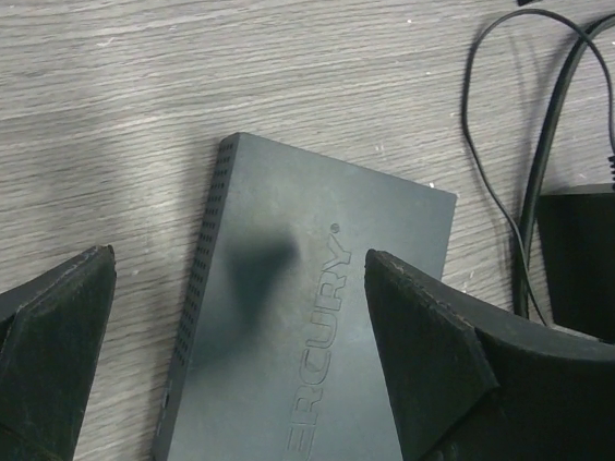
lateral move to align with the black adapter at pixel (604, 226) - Right by 6.4 inches.
the black adapter at pixel (604, 226) depth from viewpoint - 8.2 inches.
